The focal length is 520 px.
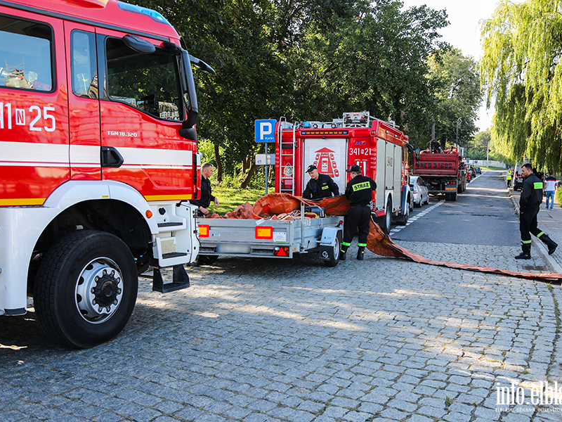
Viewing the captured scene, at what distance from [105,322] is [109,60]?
246 cm

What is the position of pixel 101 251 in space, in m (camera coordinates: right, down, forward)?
(-1.63, 0.37, 4.77)

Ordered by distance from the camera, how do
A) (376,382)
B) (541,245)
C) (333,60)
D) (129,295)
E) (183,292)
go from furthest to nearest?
1. (333,60)
2. (541,245)
3. (183,292)
4. (129,295)
5. (376,382)

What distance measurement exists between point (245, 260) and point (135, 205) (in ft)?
15.5

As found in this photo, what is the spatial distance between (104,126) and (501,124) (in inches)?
894

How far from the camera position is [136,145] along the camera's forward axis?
5.19m

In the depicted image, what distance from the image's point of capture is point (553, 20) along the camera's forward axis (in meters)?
20.1

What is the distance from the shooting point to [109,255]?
4855mm

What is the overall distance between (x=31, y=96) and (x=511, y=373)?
4.59 metres

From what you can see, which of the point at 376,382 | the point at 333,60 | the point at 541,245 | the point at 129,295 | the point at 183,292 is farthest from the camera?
the point at 333,60

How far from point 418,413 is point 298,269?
17.4 feet

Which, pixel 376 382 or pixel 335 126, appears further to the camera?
pixel 335 126

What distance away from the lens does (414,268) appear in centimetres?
909

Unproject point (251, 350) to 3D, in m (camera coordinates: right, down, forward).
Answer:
(-0.27, 1.27, 4.76)

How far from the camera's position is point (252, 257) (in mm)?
9034

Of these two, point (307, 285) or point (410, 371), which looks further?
point (307, 285)

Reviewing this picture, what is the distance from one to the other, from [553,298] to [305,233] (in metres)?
3.68

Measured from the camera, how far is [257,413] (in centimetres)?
353

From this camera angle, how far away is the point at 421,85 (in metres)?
23.1

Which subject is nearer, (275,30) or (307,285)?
(307,285)

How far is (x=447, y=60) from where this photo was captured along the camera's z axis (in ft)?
203

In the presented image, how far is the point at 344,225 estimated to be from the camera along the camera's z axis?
1010cm

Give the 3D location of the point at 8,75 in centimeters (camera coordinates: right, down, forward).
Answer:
(-219, -109, 424)
